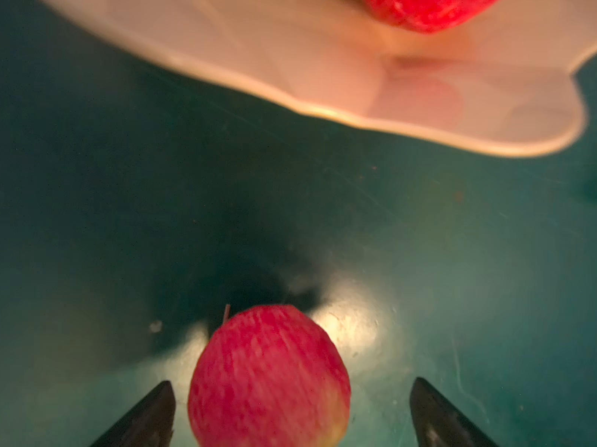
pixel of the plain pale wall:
Not in this picture
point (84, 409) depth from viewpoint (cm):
11
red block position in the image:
No red block in this image
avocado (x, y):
Not visible
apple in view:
YES
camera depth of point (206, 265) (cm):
11
